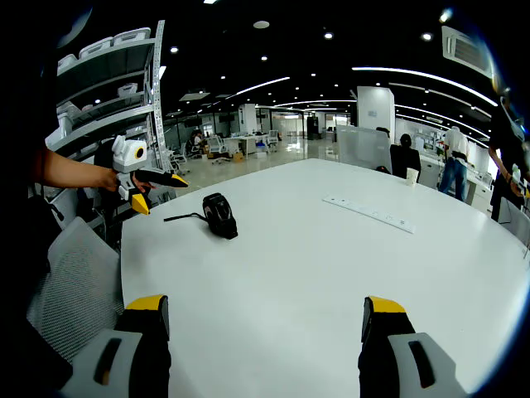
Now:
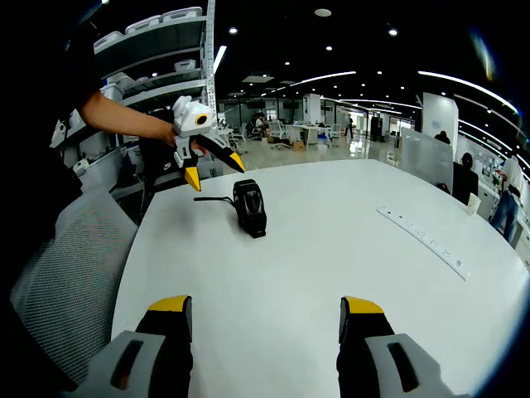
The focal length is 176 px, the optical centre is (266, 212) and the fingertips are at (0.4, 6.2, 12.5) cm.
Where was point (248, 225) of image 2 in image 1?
[222, 229]
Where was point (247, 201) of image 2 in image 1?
[219, 210]
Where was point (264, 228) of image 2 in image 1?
[236, 230]
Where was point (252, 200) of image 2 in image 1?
[223, 208]
